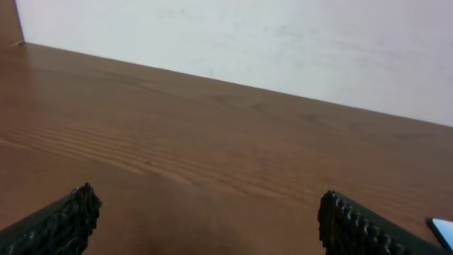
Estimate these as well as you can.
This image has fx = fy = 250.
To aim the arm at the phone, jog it 11.8 inches to the right and 7.7 inches down.
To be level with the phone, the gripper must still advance 6.2 inches.
